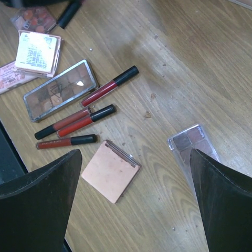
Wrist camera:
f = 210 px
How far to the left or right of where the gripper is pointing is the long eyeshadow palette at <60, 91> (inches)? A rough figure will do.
left 5

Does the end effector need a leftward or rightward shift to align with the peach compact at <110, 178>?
left

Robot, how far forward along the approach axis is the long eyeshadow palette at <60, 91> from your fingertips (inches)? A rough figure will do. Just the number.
7

